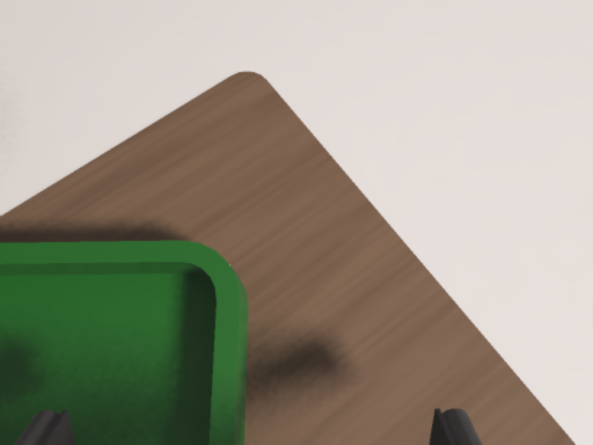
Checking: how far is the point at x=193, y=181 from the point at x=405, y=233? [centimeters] It's about 9 centimeters.
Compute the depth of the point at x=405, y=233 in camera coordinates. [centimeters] Around 18 centimeters.
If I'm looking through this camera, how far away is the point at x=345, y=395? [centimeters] Around 16 centimeters.
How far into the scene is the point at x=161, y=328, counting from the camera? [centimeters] 16 centimeters from the camera.
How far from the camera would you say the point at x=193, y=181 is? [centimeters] It's about 19 centimeters away.
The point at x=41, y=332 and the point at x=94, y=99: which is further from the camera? The point at x=94, y=99, by depth.
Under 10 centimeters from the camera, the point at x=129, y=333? nope
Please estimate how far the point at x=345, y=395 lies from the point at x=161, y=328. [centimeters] Around 7 centimeters, point to point.
